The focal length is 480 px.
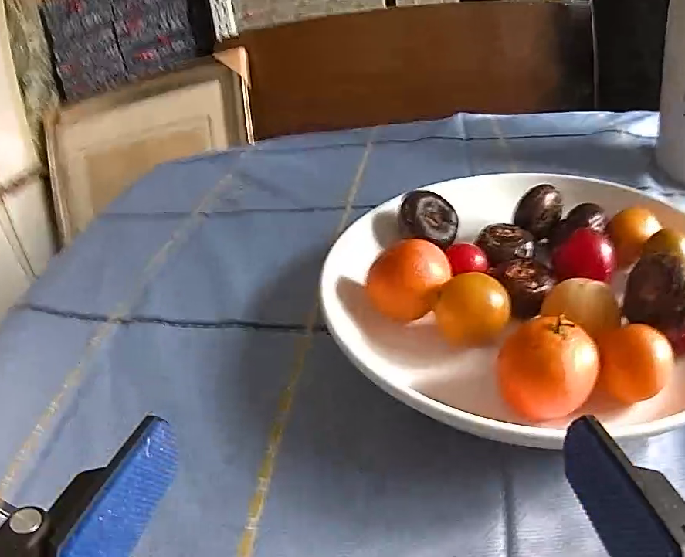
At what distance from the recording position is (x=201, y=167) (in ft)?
1.926

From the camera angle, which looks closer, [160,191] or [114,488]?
[114,488]

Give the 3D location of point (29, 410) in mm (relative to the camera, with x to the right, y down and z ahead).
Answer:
(-205, 84, 252)

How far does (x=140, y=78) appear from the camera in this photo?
116.5 centimetres

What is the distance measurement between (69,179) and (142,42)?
45.1cm

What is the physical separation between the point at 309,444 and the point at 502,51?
1.101 meters

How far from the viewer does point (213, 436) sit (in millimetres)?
226

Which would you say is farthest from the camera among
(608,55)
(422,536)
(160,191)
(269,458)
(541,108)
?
(541,108)

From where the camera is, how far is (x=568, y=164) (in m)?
0.440

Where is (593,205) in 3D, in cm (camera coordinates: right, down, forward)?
(16.5, -4.9, 28.0)

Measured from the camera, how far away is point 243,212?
0.448 m

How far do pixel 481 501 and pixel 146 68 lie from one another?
4.602 ft

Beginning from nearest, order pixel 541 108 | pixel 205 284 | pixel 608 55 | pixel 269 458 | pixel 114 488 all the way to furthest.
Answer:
1. pixel 114 488
2. pixel 269 458
3. pixel 205 284
4. pixel 608 55
5. pixel 541 108

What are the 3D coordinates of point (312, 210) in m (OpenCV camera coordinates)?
(-0.028, -0.062, 0.428)

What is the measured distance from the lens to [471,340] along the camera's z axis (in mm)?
223

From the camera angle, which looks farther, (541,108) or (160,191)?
(541,108)

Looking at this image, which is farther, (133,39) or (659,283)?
(133,39)

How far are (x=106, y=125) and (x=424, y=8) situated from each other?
890mm

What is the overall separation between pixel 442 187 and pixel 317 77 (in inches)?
34.89

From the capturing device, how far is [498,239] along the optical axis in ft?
0.922

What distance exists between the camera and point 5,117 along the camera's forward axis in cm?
106.1

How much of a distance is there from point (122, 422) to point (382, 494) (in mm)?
152

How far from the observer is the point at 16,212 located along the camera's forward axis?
45.10 inches
